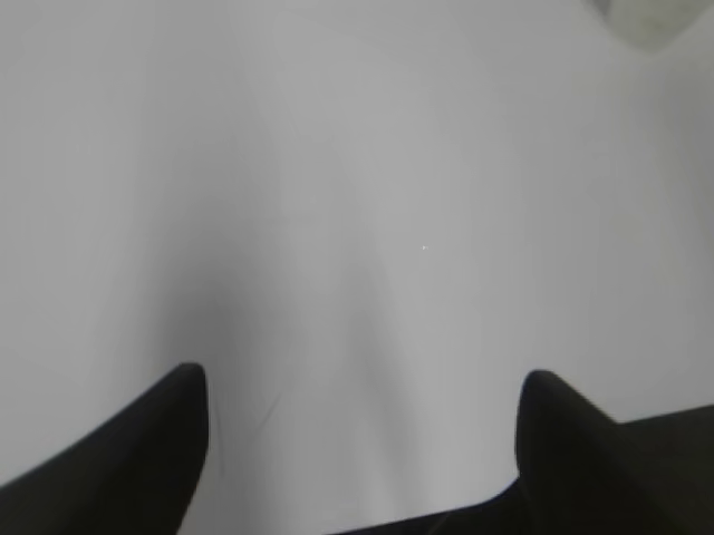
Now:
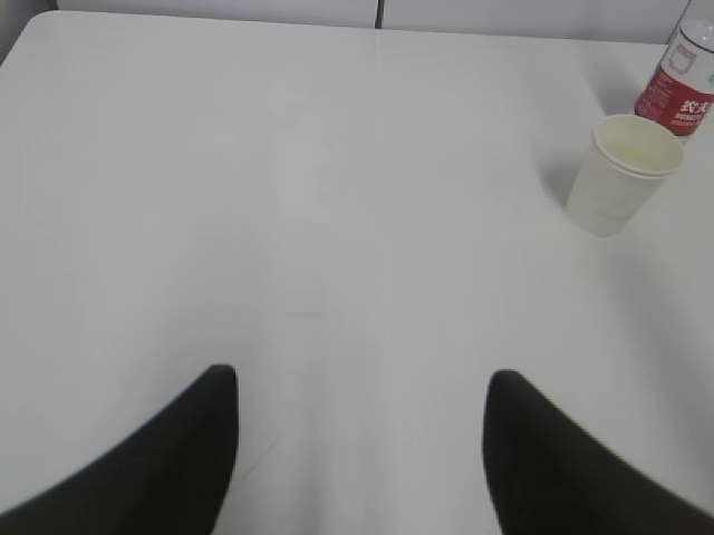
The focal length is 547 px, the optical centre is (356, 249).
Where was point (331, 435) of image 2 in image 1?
[356, 354]
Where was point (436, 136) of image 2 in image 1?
out of view
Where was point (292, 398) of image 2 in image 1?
[306, 318]
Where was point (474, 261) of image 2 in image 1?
[506, 105]
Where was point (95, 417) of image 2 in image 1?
[90, 372]
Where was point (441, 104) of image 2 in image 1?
out of view
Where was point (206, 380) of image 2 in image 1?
on the gripper
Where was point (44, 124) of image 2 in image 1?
out of view
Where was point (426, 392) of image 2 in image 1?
[459, 288]
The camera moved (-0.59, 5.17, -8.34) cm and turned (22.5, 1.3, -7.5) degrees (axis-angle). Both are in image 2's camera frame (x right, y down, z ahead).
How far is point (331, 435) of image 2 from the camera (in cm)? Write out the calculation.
In image 1: (356, 354)
Lens distortion: small
Without the rotation = (356, 354) rotated by (-22.5, -1.3, 7.5) degrees = (310, 607)
Parallax in y = 607 - 435 = 172 px
Pixels from centre = 607 - 249 = 358 px
Depth = (focal length * move down - pixels from centre * move ahead) / parallax = (547 * 5.17 - 358 * (-8.34)) / 172 = (2827.99 - (-2985.72)) / 172 = 5813.71 / 172 = 33.8 cm
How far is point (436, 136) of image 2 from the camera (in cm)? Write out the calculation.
In image 1: out of view, so can't triangulate
Depth by eye: about 54.1 cm
